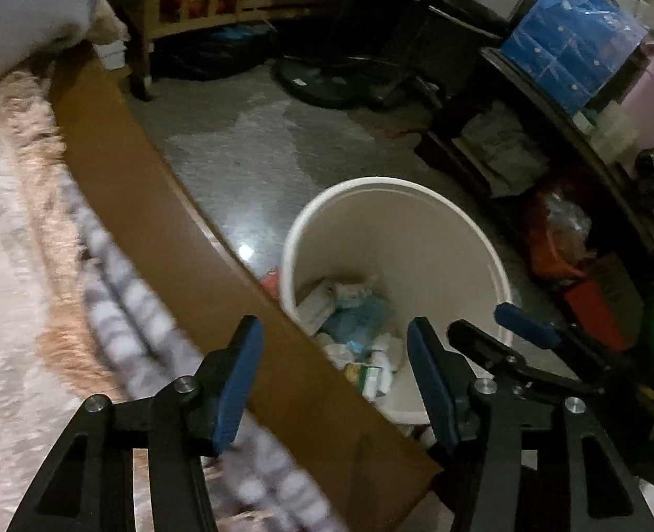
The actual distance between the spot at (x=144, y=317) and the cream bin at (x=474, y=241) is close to 353 millimeters.
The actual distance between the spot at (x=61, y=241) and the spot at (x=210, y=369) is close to 118 millimeters.
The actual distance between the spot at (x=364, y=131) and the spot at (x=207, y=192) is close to 540 millimeters.
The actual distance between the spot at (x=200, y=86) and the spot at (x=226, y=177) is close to 394 millimeters.
